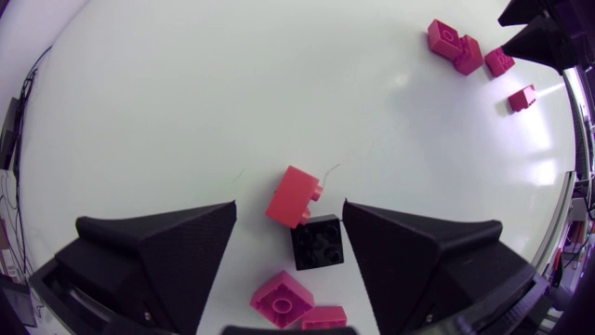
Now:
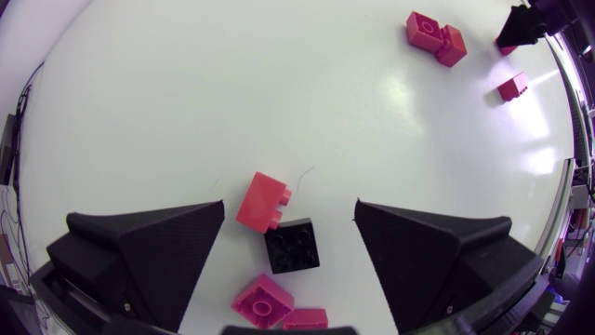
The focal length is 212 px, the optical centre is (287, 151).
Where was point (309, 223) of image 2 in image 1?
[336, 220]
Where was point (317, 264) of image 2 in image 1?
[341, 261]
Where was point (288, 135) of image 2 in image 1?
[316, 132]
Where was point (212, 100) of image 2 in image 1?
[239, 94]
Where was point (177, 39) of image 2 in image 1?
[200, 30]
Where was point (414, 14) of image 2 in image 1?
[436, 22]
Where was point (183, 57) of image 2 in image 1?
[207, 49]
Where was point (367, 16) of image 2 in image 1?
[390, 21]
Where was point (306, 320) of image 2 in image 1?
[324, 318]
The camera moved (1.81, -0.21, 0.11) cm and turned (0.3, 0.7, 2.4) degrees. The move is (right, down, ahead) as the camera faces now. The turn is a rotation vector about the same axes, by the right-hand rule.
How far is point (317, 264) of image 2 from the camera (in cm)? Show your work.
Match in image 1: (341, 261)
Lens distortion: too large to triangulate
Depth by eye: about 12.1 cm
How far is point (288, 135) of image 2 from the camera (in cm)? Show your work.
Match in image 1: (316, 132)
Lens distortion: small
Without the rotation = (316, 132) rotated by (-0.3, -0.7, -2.4) degrees = (313, 132)
Parallax in x = 313 - 288 = 25 px
Pixels from centre = 313 - 287 = 26 px
Depth = (focal length * move right - pixels from centre * move ahead) / parallax = (212 * 1.81 - 26 * 0.11) / 25 = (383.72 - 2.86) / 25 = 380.86 / 25 = 15.2 cm
